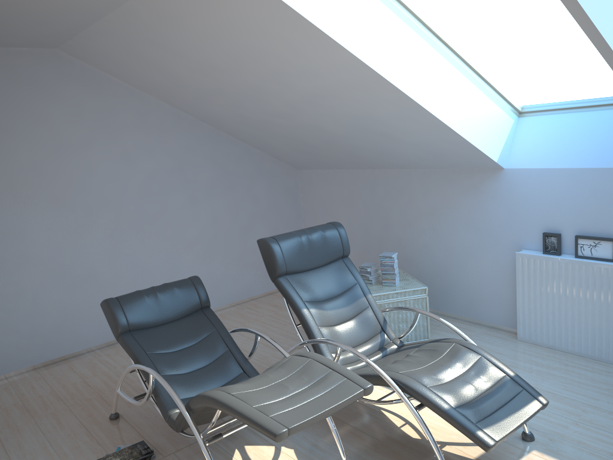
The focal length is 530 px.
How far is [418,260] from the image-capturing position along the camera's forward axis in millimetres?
5572

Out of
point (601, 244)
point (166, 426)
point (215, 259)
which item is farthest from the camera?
point (215, 259)

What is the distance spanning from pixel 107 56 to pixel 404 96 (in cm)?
271

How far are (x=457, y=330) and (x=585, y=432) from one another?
0.96m

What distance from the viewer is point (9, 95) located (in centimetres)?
471

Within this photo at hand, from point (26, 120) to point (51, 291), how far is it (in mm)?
1607

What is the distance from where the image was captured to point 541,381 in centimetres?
393

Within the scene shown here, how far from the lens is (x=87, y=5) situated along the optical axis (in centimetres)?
356

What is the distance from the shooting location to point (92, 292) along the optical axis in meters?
5.32

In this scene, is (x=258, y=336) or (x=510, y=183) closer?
(x=258, y=336)

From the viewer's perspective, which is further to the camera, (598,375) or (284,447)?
(598,375)

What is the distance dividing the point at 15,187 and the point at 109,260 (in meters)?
1.11

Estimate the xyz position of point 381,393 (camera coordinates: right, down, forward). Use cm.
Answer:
(56, 122, 398)

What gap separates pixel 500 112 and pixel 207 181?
319cm

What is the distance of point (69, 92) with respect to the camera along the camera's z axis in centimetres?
503

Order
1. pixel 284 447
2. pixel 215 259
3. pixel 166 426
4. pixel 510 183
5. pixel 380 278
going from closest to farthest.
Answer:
pixel 284 447 < pixel 166 426 < pixel 510 183 < pixel 380 278 < pixel 215 259

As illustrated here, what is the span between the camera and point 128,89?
212 inches

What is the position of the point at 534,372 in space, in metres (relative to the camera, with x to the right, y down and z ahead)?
(1.76, 1.09, 4.09)

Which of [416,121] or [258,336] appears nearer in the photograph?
[258,336]

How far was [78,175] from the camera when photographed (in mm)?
5140

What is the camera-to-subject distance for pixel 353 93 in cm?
399

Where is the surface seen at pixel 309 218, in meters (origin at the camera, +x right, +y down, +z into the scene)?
(0.04, -0.14, 6.85)

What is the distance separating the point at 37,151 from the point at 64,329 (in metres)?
1.72
